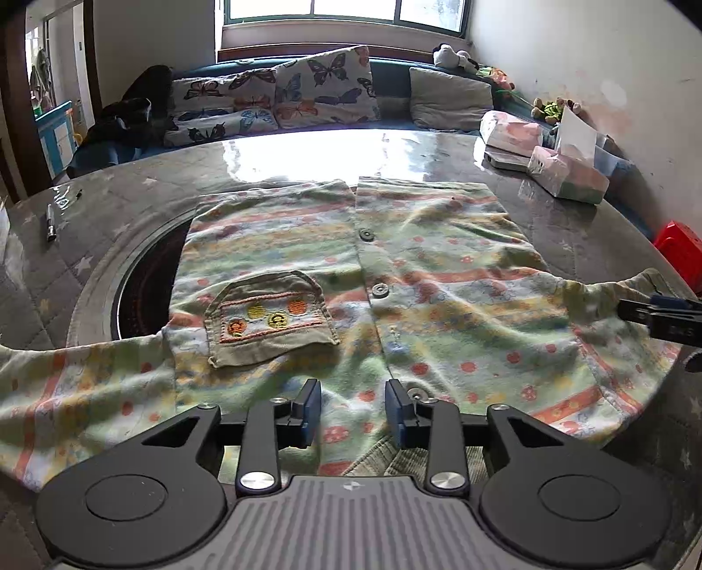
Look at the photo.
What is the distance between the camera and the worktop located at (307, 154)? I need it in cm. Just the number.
41.3
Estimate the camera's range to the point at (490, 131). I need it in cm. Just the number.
52.4
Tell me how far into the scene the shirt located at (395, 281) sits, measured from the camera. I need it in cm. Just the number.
24.2
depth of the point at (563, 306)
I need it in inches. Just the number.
9.1
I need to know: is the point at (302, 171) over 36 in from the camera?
Nope
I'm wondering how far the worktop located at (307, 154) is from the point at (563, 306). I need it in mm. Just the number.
369
